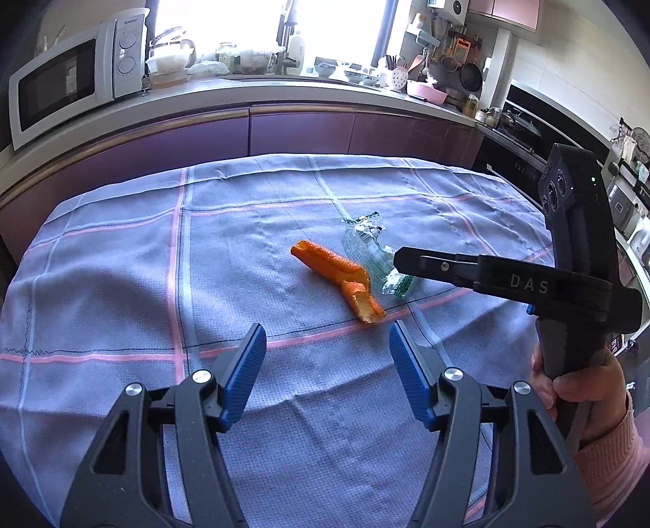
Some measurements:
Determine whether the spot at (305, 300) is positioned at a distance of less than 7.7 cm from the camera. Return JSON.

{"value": false}

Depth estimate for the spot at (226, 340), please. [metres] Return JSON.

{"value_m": 0.139}

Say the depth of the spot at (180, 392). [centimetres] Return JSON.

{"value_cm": 6.3}

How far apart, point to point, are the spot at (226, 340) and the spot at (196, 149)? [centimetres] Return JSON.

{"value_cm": 49.4}

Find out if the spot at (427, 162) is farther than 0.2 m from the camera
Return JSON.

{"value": true}

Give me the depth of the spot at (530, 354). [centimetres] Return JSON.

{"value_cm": 16.3}

